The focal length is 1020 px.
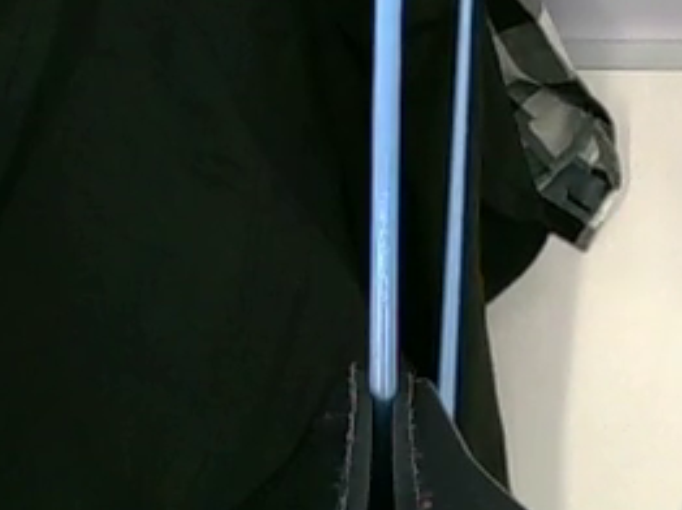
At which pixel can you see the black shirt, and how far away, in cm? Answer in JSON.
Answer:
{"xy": [141, 160], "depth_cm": 27.7}

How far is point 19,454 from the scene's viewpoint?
0.247 metres

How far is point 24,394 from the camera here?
0.810 ft

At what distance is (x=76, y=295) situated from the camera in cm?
25.8

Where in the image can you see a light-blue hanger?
(391,107)

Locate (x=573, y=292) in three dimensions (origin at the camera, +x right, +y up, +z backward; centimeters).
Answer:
(13.6, -2.2, -58.2)

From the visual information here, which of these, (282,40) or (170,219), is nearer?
(170,219)

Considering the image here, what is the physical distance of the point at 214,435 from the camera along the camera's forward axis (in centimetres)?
30.6

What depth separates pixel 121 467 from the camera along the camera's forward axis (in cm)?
27.6

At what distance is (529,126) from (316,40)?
0.260 meters

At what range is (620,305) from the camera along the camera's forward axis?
22.49 inches

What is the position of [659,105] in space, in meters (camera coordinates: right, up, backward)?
(0.198, 0.093, -0.619)

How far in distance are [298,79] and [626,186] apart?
0.299 m

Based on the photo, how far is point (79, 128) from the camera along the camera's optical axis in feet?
0.845

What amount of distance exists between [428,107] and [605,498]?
0.824ft

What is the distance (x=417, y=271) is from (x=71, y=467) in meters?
0.178

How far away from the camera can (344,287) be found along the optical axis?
0.356 m

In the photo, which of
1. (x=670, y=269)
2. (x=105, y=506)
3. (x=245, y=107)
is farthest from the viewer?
(x=670, y=269)

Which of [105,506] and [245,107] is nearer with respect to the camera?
[105,506]
